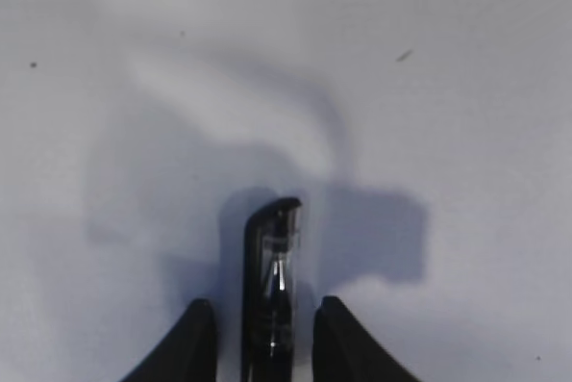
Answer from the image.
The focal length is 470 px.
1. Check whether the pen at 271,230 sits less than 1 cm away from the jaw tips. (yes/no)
no
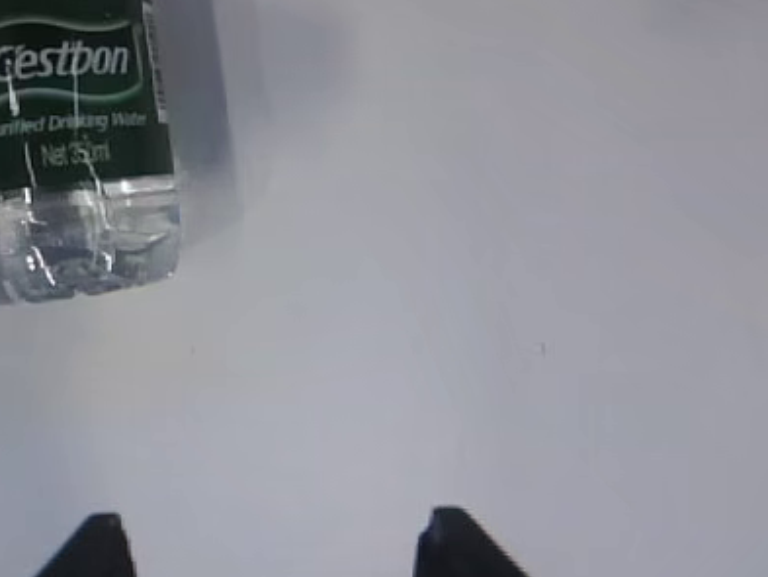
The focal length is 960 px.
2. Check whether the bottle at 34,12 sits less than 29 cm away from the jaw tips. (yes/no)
yes
